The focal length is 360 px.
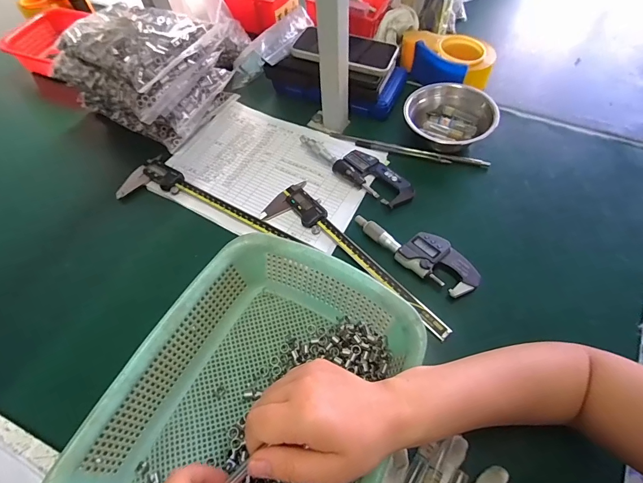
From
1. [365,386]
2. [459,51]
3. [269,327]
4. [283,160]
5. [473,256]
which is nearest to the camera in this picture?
[365,386]

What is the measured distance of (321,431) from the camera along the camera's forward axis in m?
0.24

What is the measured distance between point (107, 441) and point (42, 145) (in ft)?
2.63

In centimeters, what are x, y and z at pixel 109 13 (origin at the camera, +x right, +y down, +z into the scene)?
(-31.0, -33.2, 52.8)

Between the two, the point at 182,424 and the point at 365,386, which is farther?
the point at 182,424

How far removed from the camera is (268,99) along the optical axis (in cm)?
65.1

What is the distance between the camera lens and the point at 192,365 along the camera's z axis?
14.88 inches

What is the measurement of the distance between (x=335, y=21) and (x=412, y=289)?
0.33 metres

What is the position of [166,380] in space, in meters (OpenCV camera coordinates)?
(-0.150, 0.135, 0.351)

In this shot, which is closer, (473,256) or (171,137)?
(473,256)

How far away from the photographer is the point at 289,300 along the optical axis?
1.365 feet

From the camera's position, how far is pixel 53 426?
0.37 meters

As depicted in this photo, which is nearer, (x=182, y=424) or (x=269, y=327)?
(x=182, y=424)

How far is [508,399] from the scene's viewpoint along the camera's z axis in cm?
28.2

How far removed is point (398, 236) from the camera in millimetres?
510

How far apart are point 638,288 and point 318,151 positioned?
421 millimetres

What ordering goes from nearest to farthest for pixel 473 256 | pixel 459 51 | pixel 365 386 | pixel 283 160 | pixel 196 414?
1. pixel 365 386
2. pixel 196 414
3. pixel 473 256
4. pixel 283 160
5. pixel 459 51

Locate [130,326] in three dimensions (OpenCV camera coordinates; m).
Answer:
(-0.228, 0.101, 0.431)

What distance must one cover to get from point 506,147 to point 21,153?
977 mm

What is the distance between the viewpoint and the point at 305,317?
41.0 centimetres

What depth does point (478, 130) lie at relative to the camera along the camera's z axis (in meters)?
0.53

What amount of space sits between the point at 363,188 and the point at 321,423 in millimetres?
333

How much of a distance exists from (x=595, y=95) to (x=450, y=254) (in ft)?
1.35
